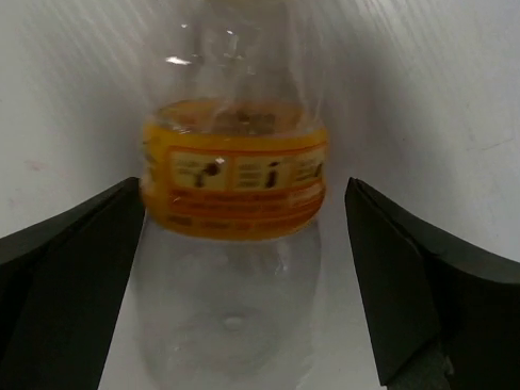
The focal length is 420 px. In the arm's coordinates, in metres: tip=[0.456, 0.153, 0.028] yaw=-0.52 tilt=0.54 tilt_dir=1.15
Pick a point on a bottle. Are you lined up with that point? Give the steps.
Bottle: pixel (234, 188)
Where the gripper would land: (244, 187)
Error right in the picture: about 0.002 m
Error up in the picture: about 0.019 m
Picture right, in the arm's axes = (cos(yaw), sin(yaw)) = (cos(-0.52), sin(-0.52)) = (0.868, -0.497)
Picture up, in the arm's axes = (-sin(yaw), cos(yaw)) = (0.497, 0.868)
Move = error right * picture right + error up * picture up = 0.002 * (0.868, -0.497) + 0.019 * (0.497, 0.868) = (0.011, 0.015) m
Target = tip + move = (0.456, 0.153) + (0.011, 0.015) = (0.467, 0.168) m
Length of the move = sqrt(0.011^2 + 0.015^2) = 0.019 m
Lined up (within 0.02 m)? 0.019 < 0.02, so yes
